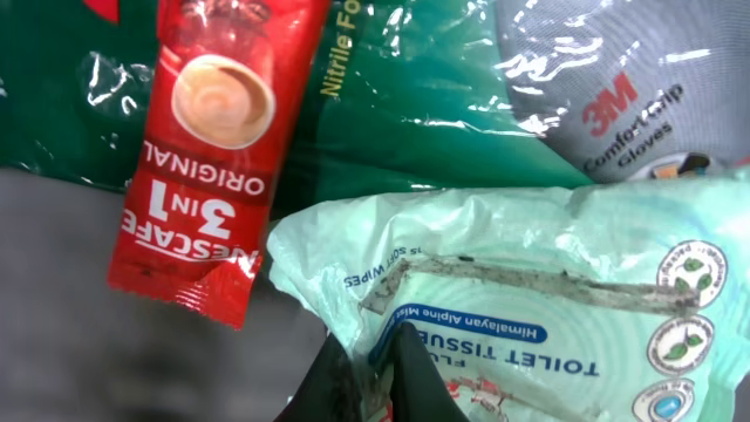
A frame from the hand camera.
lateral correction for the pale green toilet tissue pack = right
